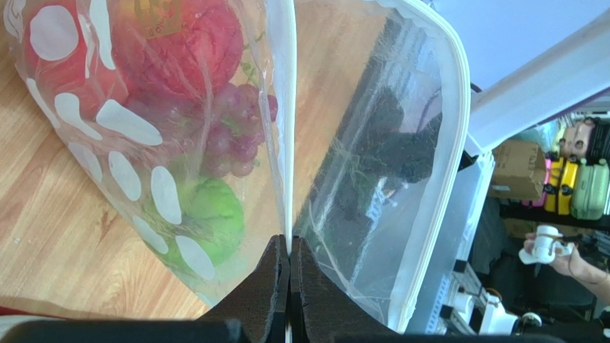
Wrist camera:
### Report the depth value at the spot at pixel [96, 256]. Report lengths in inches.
Somewhere near 12.0in.

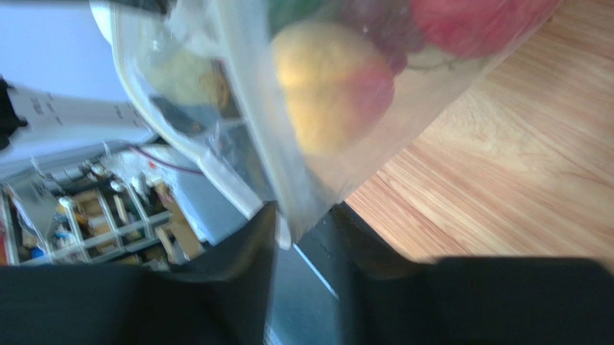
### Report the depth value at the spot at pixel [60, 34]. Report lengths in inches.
Somewhere near 25.9in.

